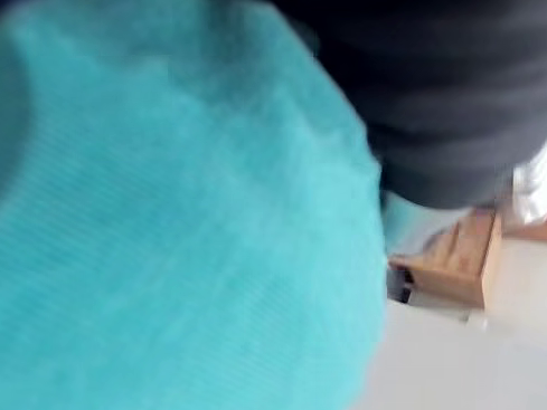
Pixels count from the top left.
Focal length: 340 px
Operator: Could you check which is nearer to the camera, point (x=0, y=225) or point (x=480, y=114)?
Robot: Point (x=0, y=225) is nearer.
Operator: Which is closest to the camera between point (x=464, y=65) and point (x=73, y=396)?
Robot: Point (x=73, y=396) is nearer the lens.
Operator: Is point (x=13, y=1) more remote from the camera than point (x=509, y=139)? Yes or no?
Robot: no
